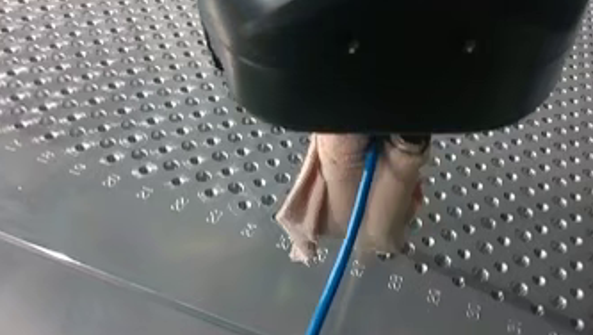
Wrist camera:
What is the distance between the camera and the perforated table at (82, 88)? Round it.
~14 inches.
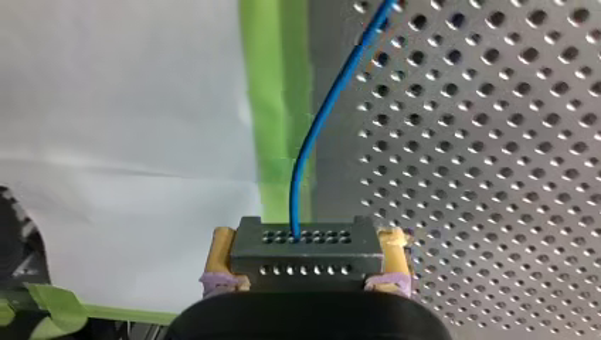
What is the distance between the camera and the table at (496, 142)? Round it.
~11 inches.
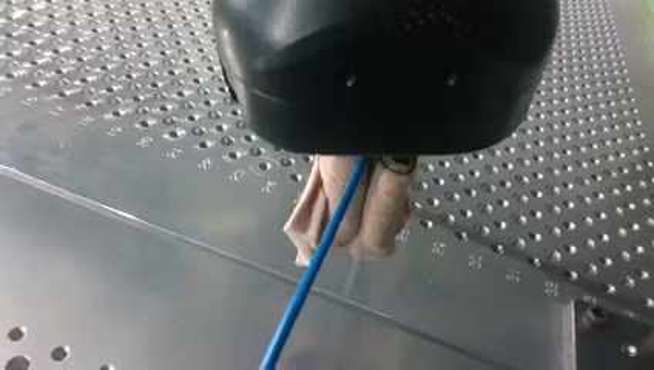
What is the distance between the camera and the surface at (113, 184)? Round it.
~9 inches.
